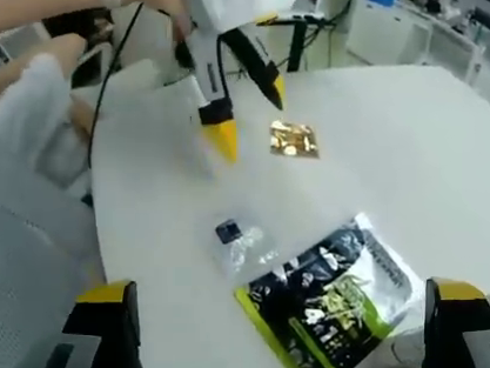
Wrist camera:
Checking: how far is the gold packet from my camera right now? around 33.6 cm
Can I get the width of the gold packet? around 6.2 cm
